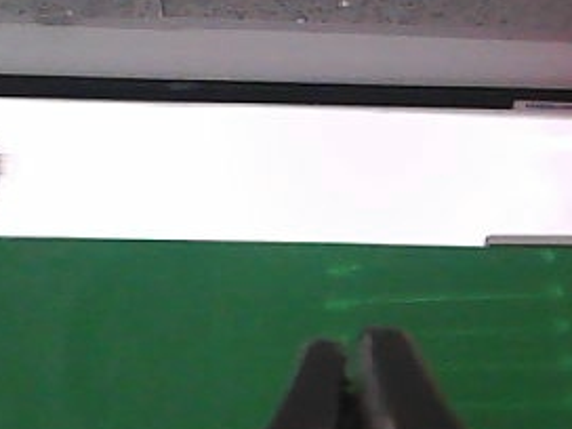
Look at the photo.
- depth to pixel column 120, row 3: 0.51 metres
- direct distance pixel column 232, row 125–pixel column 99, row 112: 0.07 metres
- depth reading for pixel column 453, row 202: 0.49 metres
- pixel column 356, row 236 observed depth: 0.47 metres
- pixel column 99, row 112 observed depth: 0.55 metres
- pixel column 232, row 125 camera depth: 0.54 metres
